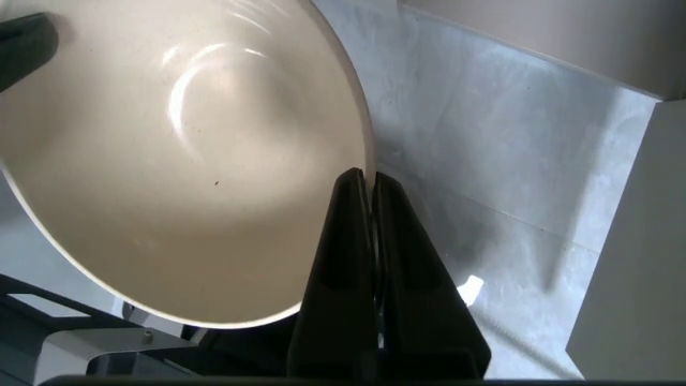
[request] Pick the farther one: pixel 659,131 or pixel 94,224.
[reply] pixel 659,131
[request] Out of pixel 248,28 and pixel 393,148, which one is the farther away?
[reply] pixel 393,148
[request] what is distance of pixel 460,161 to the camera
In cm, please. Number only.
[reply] 68.4
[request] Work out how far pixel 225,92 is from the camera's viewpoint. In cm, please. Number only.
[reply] 18.6
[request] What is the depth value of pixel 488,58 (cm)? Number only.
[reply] 64.3
